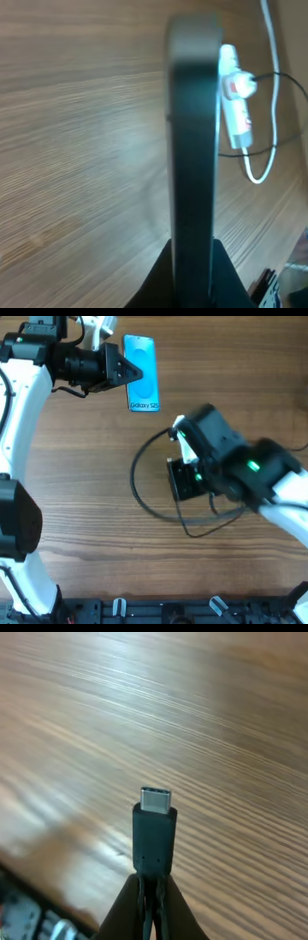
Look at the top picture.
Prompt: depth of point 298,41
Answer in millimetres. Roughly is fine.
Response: 757 mm.

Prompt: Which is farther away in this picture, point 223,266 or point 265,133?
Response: Point 265,133.

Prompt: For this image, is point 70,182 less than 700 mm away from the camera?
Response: Yes.

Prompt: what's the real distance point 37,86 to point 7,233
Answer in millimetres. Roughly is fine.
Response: 149 mm.

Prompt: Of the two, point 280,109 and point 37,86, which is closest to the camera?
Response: Point 37,86.

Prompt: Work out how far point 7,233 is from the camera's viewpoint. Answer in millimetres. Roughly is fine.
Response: 282 mm.

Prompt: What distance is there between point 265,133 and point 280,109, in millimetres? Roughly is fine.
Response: 131 mm.

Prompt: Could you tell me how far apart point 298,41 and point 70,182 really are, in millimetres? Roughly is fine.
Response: 764 mm.

